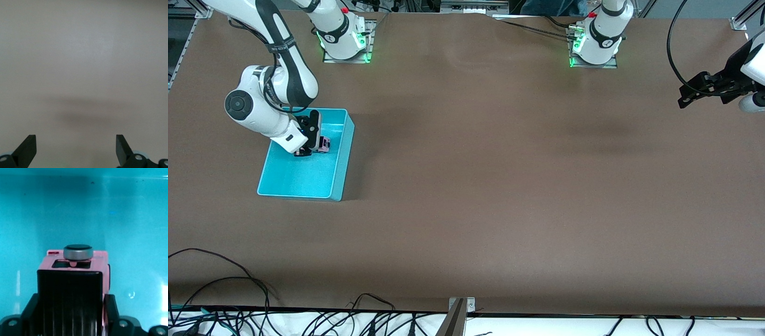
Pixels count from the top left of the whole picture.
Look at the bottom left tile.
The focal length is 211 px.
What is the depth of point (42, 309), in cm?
13.0
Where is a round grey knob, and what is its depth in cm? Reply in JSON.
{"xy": [78, 252], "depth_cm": 14.1}
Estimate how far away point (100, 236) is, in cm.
19.4
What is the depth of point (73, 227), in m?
0.197
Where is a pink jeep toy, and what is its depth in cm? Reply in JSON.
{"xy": [76, 264], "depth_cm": 14.1}
